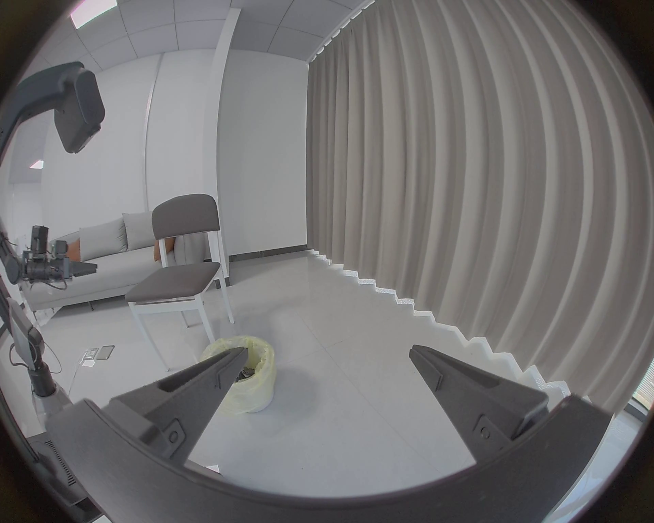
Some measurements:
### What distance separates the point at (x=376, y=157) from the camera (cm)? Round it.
129 cm

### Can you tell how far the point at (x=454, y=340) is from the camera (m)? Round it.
0.85 m

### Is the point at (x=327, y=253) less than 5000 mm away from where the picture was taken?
yes

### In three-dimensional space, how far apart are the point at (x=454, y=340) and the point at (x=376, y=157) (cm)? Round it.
144 cm

